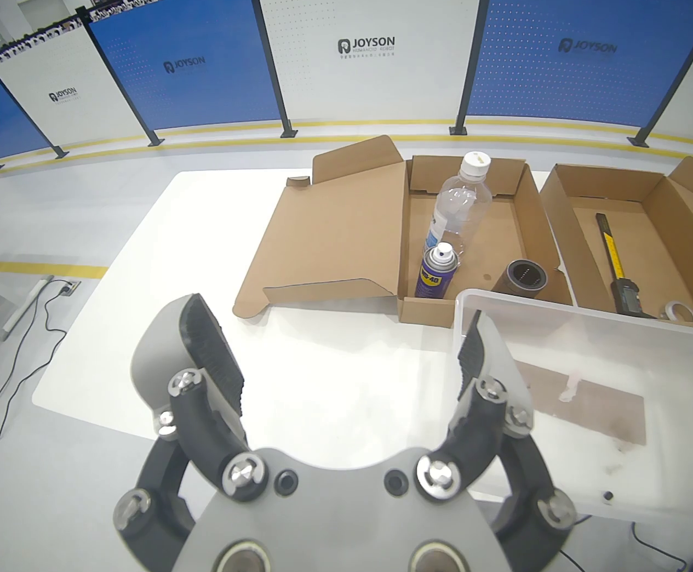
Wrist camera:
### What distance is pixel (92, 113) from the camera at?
Around 96.5in.

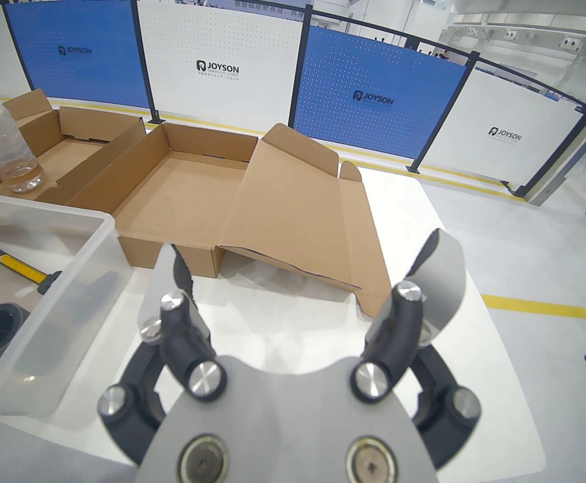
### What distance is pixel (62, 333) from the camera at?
Around 7.2in.

